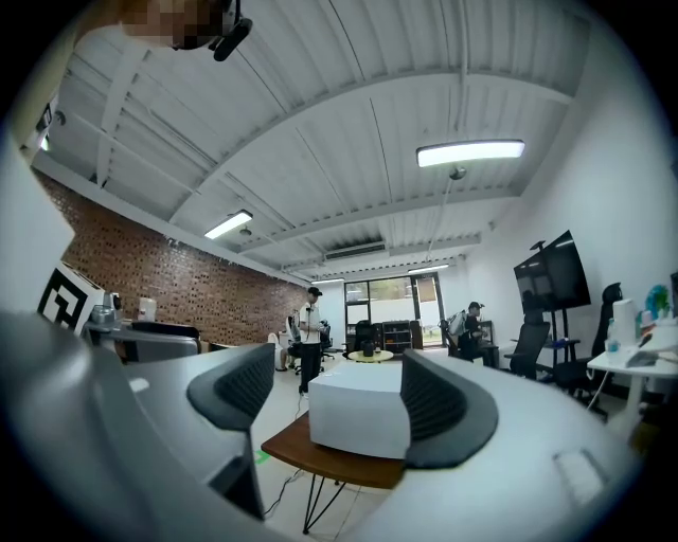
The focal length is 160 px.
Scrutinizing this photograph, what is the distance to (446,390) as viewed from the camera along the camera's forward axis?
0.150 ft

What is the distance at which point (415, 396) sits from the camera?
0.062 meters

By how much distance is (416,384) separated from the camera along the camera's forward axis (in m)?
0.064
